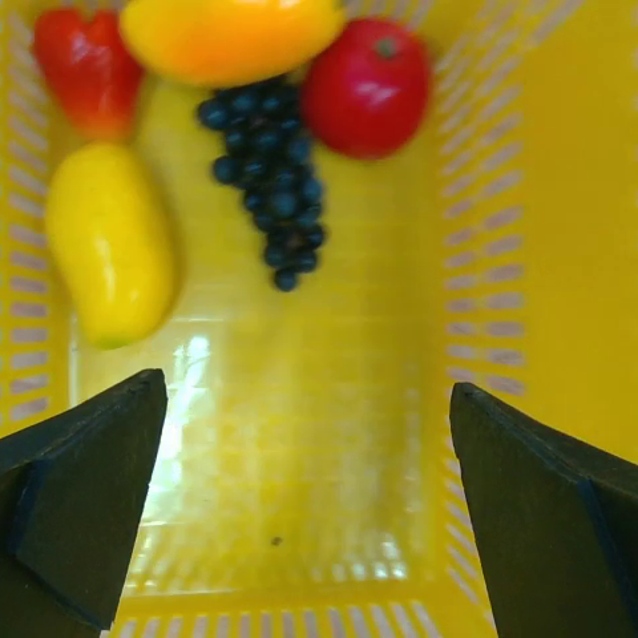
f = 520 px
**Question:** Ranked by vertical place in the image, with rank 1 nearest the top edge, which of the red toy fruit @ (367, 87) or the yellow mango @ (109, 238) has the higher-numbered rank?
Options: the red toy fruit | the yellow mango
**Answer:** the yellow mango

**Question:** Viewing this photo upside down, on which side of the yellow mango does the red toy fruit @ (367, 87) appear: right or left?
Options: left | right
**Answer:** left

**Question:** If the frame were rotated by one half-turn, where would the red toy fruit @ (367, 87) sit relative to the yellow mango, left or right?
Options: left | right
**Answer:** left

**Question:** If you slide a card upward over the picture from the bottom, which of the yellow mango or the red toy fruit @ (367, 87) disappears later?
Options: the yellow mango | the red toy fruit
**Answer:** the red toy fruit

